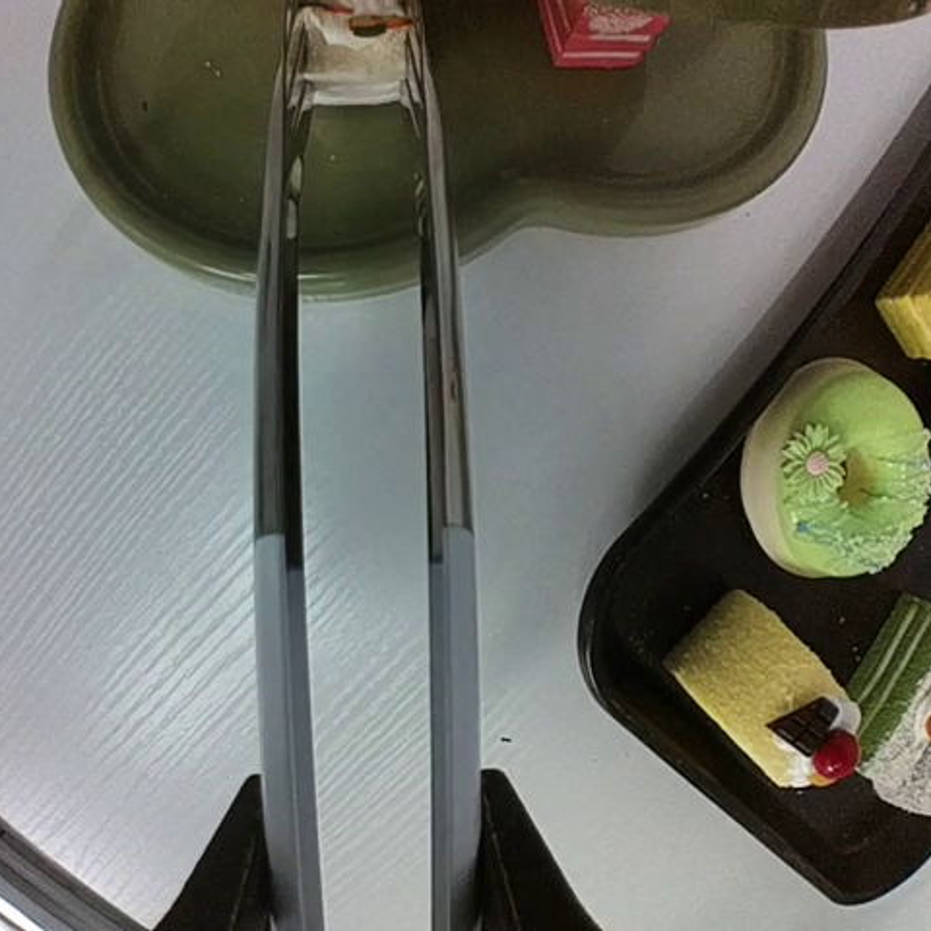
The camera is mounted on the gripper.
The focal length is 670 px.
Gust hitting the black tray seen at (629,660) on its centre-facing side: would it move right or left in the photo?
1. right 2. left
1. right
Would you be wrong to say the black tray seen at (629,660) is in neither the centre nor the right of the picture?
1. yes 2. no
1. yes
